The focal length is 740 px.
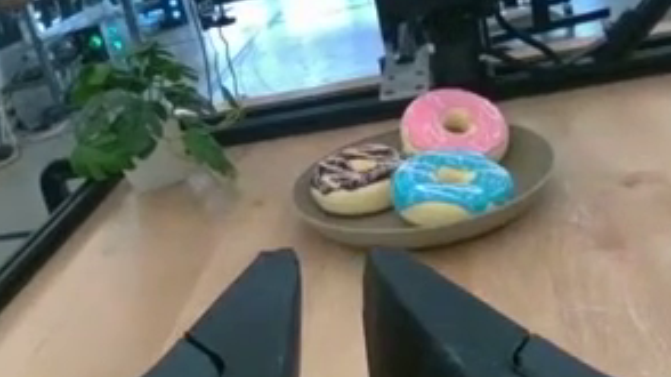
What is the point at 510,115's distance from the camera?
700 mm

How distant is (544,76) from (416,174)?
268mm

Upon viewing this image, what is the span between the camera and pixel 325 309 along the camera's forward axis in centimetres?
46.7

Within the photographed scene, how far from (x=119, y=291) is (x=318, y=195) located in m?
0.165

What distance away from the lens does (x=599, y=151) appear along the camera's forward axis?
0.590m

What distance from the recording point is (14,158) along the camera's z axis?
11.955ft

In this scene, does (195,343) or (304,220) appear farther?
(304,220)

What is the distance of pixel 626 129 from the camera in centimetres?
62.0

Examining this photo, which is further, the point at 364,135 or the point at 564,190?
the point at 364,135

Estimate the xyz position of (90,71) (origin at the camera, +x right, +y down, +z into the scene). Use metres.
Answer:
(-0.241, -0.114, 0.698)

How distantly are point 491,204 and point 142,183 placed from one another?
350 millimetres

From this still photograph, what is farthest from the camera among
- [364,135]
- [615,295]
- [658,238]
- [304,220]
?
[364,135]

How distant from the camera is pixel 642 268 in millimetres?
440

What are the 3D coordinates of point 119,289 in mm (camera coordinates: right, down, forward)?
(-163, 75, 547)

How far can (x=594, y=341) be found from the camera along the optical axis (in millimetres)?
391

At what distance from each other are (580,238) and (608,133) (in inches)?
6.66

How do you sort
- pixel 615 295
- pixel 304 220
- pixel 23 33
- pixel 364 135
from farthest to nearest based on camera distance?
pixel 23 33
pixel 364 135
pixel 304 220
pixel 615 295

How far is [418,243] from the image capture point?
0.500 m

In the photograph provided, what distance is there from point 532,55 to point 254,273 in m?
0.725

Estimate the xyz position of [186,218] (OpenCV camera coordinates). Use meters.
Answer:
(-0.131, 0.025, 0.638)

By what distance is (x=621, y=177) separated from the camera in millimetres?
547

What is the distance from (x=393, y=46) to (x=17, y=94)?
3782 millimetres

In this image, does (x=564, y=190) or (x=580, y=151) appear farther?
(x=580, y=151)
